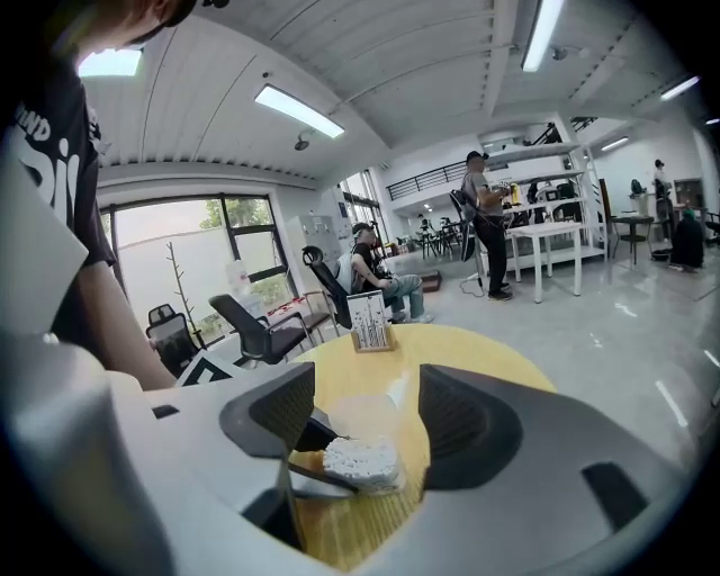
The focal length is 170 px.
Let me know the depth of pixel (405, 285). 1683 millimetres
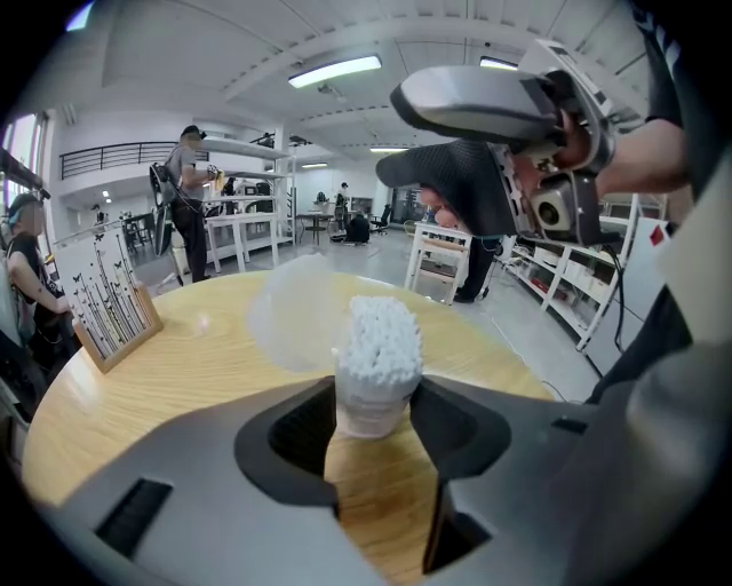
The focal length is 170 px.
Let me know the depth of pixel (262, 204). 2998 millimetres
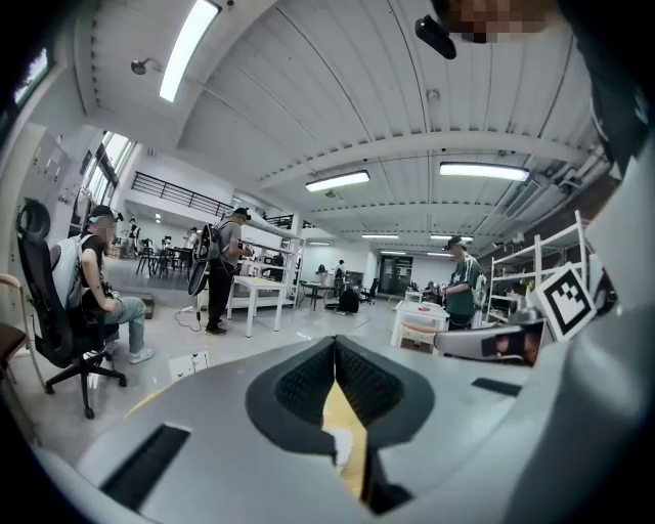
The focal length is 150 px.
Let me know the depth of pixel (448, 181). 2116 millimetres
